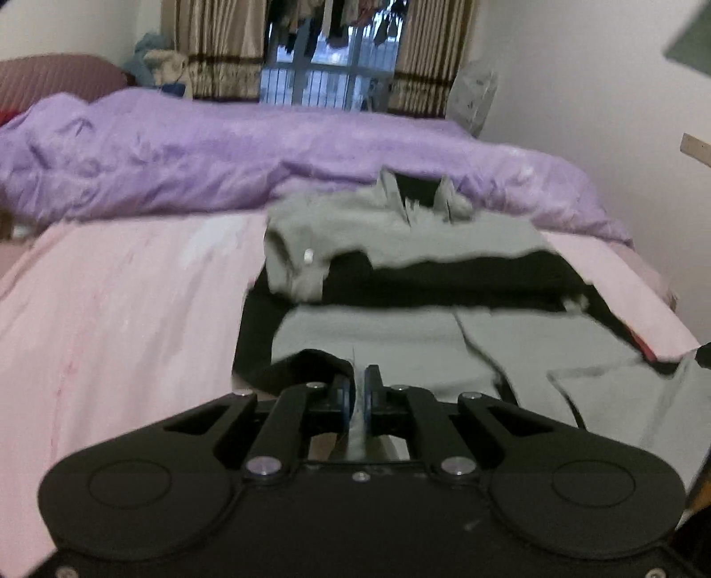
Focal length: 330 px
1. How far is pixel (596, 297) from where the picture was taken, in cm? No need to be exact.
about 44 centimeters
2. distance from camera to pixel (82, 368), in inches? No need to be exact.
about 9 inches
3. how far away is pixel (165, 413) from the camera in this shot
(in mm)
about 227 millimeters
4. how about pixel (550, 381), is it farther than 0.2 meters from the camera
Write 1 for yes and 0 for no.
1
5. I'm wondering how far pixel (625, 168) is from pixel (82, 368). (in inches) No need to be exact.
about 75 inches
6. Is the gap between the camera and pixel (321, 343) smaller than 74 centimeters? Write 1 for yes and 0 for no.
1
